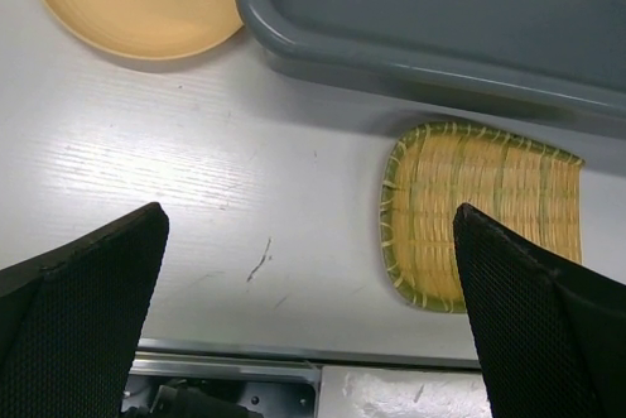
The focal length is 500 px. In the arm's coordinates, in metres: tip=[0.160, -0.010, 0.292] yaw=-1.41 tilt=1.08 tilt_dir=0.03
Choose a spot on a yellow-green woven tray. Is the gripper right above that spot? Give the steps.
Yellow-green woven tray: pixel (446, 164)
Spot straight below the gripper: (239, 231)
Error right in the picture ≈ 0.186 m
Error up in the picture ≈ 0.064 m
Picture right, in the arm's axes = (cos(yaw), sin(yaw)) = (cos(-1.41), sin(-1.41)) = (0.160, -0.987)
Picture up, in the arm's axes = (-sin(yaw), cos(yaw)) = (0.987, 0.160)
Move = error right · picture right + error up · picture up = 0.186 · (0.160, -0.987) + 0.064 · (0.987, 0.160) = (0.093, -0.173) m
Target = tip + move = (0.160, -0.010) + (0.093, -0.173) = (0.253, -0.183) m
Distance to move = √(0.093² + (-0.173)²) = 0.196 m
Lined up (within 0.02 m)? 0.196 ≥ 0.02, so no
